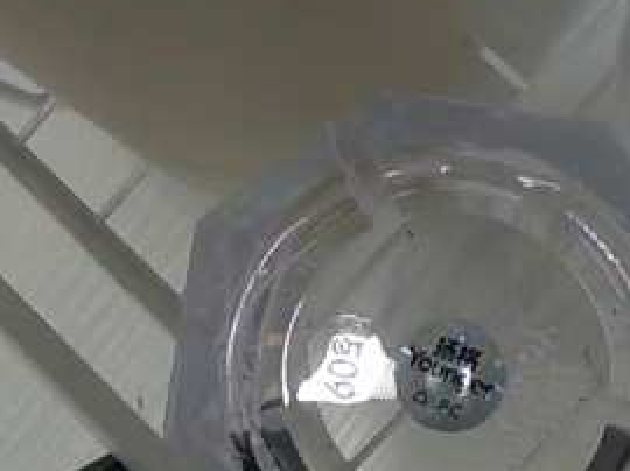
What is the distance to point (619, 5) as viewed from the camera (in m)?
0.23

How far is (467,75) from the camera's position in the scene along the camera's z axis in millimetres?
240

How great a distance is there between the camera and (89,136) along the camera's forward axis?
0.893 ft

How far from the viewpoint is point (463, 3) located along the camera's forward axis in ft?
0.77

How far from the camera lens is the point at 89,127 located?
27.2 centimetres

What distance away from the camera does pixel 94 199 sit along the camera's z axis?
10.63 inches
